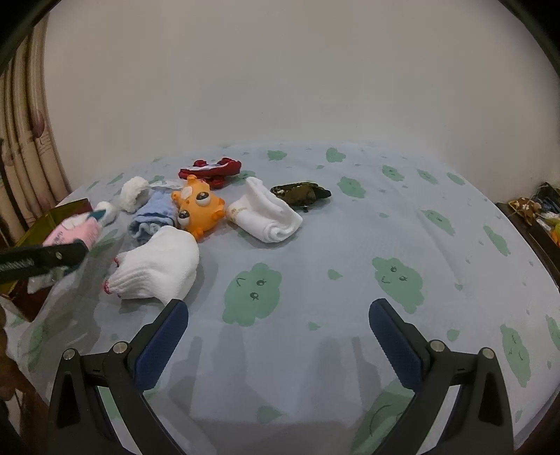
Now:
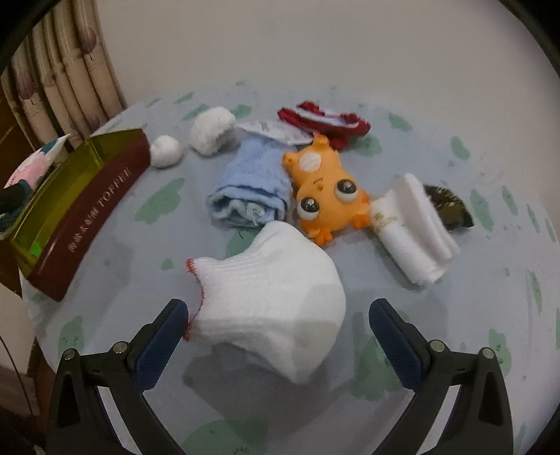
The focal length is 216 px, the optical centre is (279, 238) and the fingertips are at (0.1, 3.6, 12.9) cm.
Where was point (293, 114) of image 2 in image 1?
[186, 171]
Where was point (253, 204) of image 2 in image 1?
[153, 223]
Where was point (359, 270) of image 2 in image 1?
[223, 246]
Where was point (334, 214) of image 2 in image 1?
[199, 215]
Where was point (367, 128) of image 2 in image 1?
[238, 165]
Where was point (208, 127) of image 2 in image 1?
[129, 190]
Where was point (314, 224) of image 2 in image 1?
[190, 228]
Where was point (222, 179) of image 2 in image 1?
[135, 214]
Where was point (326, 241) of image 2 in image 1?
[200, 235]
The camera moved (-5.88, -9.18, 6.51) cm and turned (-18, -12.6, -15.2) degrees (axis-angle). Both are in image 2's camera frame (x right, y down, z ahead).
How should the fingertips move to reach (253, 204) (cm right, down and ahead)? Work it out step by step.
Same point in image 1: (153, 223)
Lens distortion: too large to triangulate
Depth by eye ≈ 15.6 cm
Right of the camera = (x - centre x) * depth / focal length = (253 - 279) * 15.6 / 216 = -1.9 cm
Down from the camera = (y - centre y) * depth / focal length = (204 - 238) * 15.6 / 216 = -2.5 cm
From the fingertips = (right, down, depth) - fingertips = (-1.9, -2.5, 15.6) - (0.1, 3.6, 12.9) = (-2.0, -6.1, 2.7) cm
Between the fingers? no
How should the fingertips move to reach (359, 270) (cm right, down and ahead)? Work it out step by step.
Same point in image 1: (223, 246)
Lens distortion: small
With the camera's turn undone = (223, 246) rotated by (18, 12.6, 15.2) degrees = (279, 169)
Disparity in y = 169 - 270 = -101 px
Pixels from centre = 169 - 238 = -69 px
Depth = (focal length * move down - pixels from centre * move ahead) / disparity = (216 * (-9.18) - (-69) * 6.51) / (-101) = (-1982.88 - (-449.19)) / (-101) = -1533.69 / (-101) = 15.2 cm
Right of the camera ≈ 6.0 cm
Down from the camera ≈ 2.4 cm
From the fingertips = (right, down, depth) - fingertips = (6.0, 2.4, 15.2) - (0.1, 3.6, 12.9) = (5.9, -1.2, 2.3) cm
Between the fingers? no
